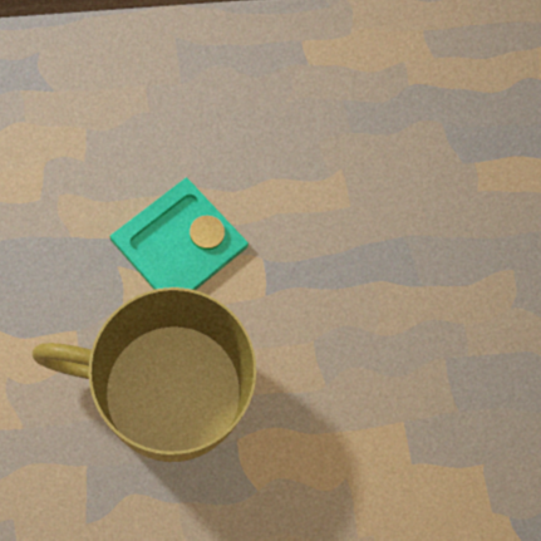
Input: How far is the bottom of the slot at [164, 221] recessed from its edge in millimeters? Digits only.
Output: 7
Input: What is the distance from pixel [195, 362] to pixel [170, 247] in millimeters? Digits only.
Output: 83
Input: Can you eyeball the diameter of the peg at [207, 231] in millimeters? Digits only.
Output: 24
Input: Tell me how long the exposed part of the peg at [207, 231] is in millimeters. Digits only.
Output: 7
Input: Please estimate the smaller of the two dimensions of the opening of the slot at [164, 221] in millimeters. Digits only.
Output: 13
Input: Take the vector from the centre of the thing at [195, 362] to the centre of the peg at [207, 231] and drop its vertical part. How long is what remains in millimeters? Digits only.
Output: 113
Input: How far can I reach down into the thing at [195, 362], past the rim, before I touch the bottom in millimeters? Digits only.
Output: 79
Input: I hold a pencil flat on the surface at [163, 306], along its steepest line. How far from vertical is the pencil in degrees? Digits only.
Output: 1
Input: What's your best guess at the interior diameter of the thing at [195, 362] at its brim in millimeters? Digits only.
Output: 93
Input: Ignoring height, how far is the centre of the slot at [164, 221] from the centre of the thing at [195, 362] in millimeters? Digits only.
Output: 121
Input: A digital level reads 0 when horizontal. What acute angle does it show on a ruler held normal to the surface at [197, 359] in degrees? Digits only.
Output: 90
